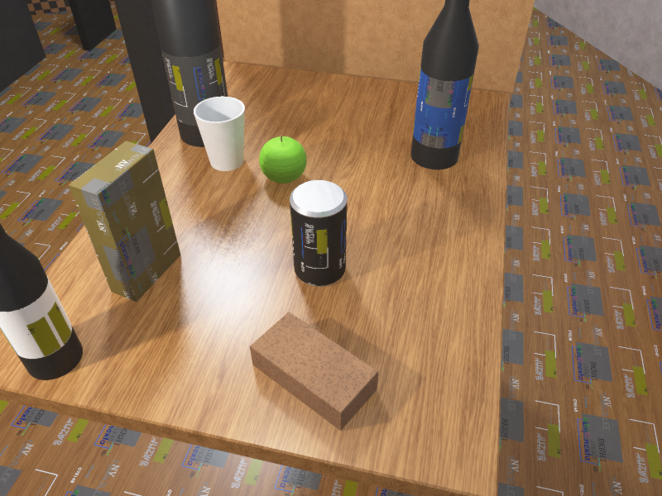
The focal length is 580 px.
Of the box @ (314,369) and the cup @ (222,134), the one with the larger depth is the cup.
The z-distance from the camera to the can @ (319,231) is 653 millimeters.
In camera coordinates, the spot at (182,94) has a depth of 881 millimeters.
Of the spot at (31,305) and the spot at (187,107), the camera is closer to the spot at (31,305).
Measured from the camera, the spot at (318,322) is 681 millimeters away.
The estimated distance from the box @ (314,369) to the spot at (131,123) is 2282 millimeters.
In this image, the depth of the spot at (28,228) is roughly 2080 millimeters.
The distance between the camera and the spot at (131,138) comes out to 2498 millimeters.
